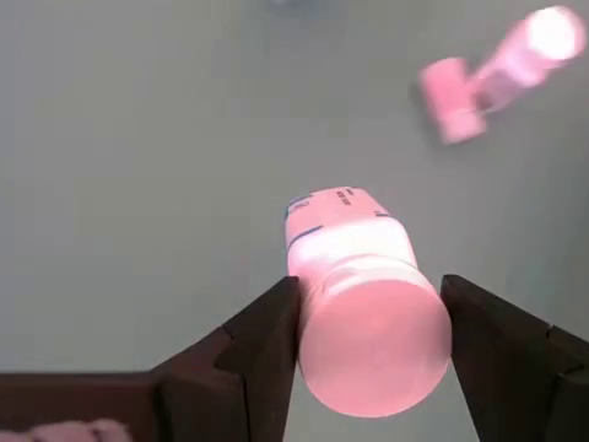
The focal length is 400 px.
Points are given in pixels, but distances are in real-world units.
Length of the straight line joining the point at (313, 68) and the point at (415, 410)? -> ~27.9 cm
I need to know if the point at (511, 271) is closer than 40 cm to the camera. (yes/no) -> Yes
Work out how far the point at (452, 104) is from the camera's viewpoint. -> ~29.9 cm
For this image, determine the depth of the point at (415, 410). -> ~29.4 cm
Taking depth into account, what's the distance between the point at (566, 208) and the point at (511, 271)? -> ~8.4 cm
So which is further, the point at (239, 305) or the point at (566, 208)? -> The point at (566, 208)
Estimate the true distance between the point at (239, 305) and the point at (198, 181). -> ~9.4 cm
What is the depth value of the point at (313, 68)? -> ~31.7 cm
